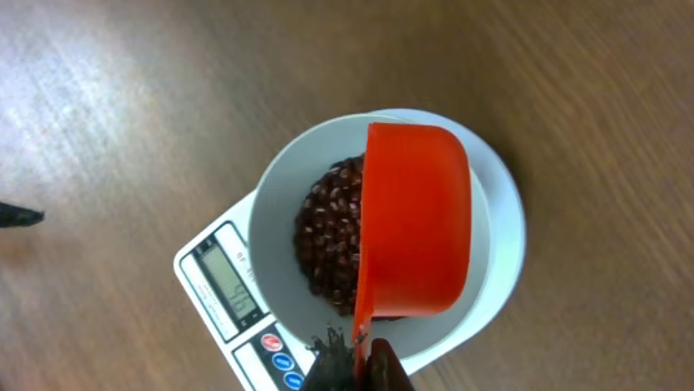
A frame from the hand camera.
What depth does the camera see point (569,317) at?
25.5 cm
If you measured from the camera, would point (512,240) or point (251,43) be closer?
Point (512,240)
Please report the distance between the lens and point (569,14).
26.5 cm
What's the difference between how far point (118,4) is and how far point (561,105) is from the camera?
8.3 cm
